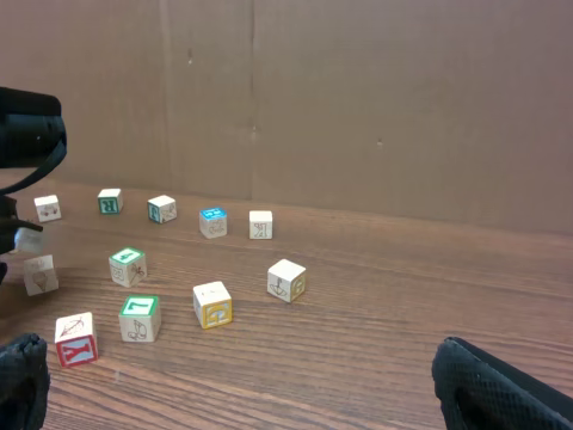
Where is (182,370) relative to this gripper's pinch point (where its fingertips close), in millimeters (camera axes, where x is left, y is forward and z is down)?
(78, 221, 96)

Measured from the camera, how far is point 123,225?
0.55 meters

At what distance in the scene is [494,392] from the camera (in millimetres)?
76

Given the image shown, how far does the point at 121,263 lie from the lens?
406mm

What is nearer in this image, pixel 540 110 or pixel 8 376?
pixel 8 376

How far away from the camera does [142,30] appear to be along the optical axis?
22.31 inches

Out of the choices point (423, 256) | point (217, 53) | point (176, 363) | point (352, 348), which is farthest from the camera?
point (217, 53)

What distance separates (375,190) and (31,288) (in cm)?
47.4

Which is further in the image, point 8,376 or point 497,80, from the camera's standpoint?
point 497,80

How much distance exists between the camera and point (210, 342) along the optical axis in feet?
1.14

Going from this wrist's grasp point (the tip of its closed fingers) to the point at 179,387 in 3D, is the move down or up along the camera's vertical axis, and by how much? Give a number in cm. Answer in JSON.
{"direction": "down", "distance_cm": 10.3}

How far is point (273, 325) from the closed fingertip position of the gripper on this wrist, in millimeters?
290

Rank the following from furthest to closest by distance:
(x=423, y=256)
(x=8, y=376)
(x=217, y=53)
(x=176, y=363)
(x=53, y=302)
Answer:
(x=217, y=53) > (x=423, y=256) > (x=53, y=302) > (x=176, y=363) > (x=8, y=376)

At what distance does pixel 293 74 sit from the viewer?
554mm

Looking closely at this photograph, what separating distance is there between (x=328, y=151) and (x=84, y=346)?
420 mm

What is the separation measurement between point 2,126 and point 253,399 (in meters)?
0.28

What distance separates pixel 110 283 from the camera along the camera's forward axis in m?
0.42

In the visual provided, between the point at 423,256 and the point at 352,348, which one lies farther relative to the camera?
the point at 423,256

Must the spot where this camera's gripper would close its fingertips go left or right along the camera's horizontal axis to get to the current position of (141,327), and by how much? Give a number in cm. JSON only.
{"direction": "left", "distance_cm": 12.1}

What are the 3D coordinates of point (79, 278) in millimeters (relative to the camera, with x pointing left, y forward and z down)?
(237, 422, 73)

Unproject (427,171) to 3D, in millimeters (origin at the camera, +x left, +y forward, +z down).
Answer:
(-202, 578, -63)

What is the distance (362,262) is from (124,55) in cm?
47.7

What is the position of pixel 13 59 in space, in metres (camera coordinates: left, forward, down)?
(0.481, 0.634, -0.275)

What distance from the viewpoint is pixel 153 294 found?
405 millimetres

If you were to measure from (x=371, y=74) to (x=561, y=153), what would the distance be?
0.874 feet

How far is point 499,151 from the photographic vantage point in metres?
0.55

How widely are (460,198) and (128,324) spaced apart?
0.48m
